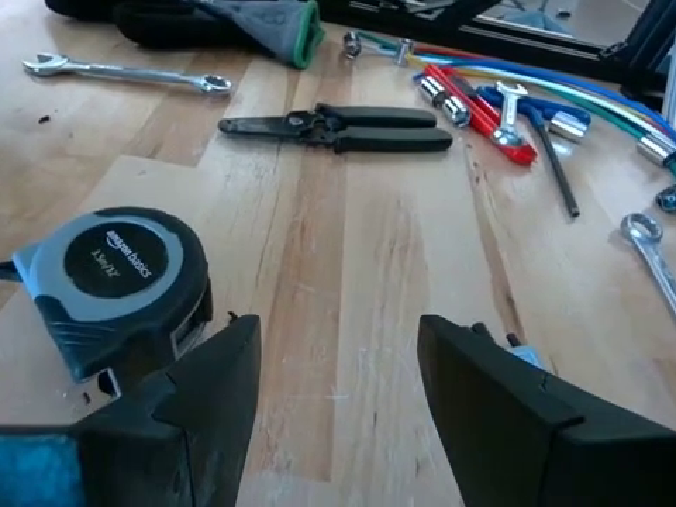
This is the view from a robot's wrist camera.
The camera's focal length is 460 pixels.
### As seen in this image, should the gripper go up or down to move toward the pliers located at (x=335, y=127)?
Up.

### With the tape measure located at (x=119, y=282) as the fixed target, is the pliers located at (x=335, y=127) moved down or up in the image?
Down.

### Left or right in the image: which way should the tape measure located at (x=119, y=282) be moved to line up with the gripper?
Right.

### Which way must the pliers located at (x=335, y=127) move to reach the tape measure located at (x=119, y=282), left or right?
Left.

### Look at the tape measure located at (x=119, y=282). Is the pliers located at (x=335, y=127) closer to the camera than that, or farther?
Farther.

